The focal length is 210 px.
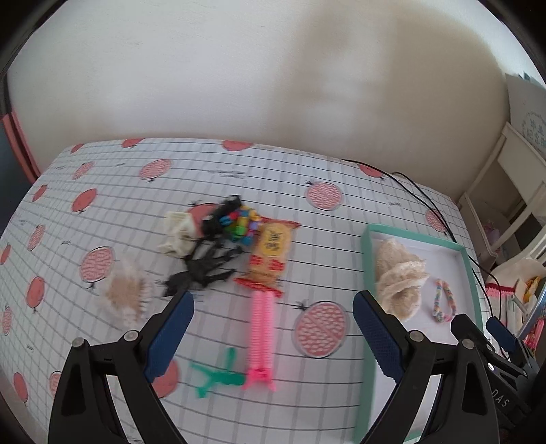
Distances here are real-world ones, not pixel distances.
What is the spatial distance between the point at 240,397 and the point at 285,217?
0.245 metres

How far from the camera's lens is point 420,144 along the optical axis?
38.5cm

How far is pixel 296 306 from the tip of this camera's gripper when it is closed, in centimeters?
11.7

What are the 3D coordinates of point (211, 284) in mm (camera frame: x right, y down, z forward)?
(-73, 59, 239)

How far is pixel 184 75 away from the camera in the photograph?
351 millimetres

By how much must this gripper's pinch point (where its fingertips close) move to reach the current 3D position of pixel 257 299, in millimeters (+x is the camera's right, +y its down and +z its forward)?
(-15, 32, 80)

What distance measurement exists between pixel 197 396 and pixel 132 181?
37.3 cm

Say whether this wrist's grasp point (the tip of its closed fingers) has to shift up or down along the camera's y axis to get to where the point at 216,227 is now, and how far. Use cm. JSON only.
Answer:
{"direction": "up", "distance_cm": 4.4}

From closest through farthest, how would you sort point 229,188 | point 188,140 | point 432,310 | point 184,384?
point 184,384, point 432,310, point 229,188, point 188,140

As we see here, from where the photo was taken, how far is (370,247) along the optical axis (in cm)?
25.3

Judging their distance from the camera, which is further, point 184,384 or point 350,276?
point 350,276

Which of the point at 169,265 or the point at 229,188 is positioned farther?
the point at 229,188

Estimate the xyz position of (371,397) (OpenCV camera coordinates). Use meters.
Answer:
(0.100, 0.164, 0.147)

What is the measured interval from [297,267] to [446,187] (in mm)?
543

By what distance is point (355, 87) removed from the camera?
0.332 metres

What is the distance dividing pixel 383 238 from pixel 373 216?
53mm

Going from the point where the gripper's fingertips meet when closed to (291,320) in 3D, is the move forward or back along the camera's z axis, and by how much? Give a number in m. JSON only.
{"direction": "forward", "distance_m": 0.092}

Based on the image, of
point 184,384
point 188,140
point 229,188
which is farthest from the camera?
point 188,140

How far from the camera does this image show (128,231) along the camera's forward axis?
26.9 cm

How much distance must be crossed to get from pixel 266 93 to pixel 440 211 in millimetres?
468

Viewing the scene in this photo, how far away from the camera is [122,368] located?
0.152 feet

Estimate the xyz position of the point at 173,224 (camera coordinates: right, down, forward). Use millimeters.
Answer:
(-115, -12, 224)

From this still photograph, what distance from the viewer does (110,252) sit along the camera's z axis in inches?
9.62

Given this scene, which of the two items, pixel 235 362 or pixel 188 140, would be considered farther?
pixel 188 140

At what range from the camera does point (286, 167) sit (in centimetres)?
37.7

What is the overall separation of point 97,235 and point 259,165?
31.9cm

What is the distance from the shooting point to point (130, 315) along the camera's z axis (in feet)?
0.617
